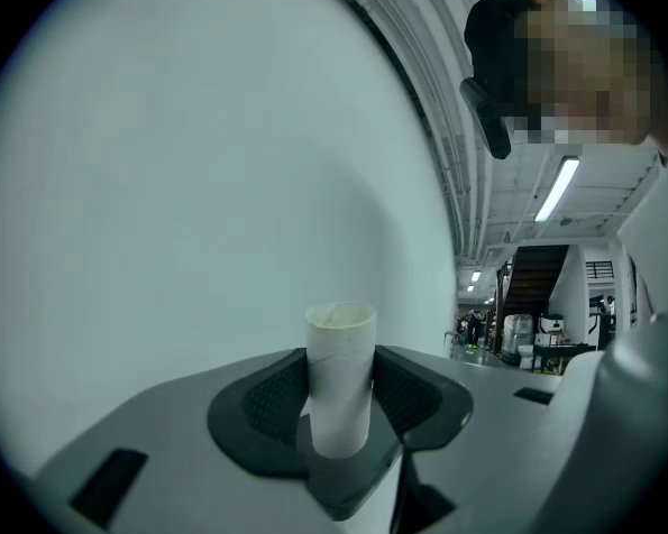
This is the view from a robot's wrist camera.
the tube @ 340,371 z distance from camera - 8 centimeters.
which farther the spot at pixel 419,183 or the spot at pixel 287,123 - The spot at pixel 419,183.
camera-nearest of the spot at pixel 399,148 and the spot at pixel 446,228 - The spot at pixel 399,148.
dist the spot at pixel 447,268 to the tube @ 340,371 - 167 centimeters.
the spot at pixel 271,231 camera depth - 13 centimeters.
